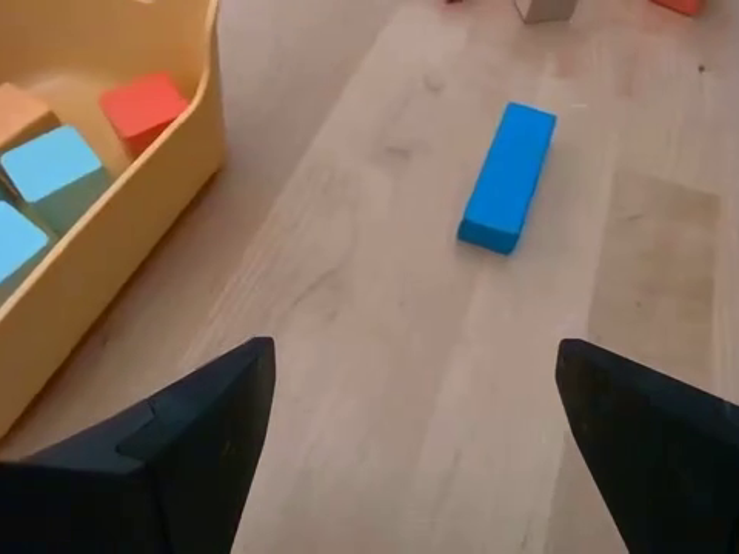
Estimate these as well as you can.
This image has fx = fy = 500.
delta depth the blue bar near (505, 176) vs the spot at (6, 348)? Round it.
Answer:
about 7 centimeters
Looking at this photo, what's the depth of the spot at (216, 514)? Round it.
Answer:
about 8 centimeters
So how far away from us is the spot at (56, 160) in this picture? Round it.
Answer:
about 19 centimeters
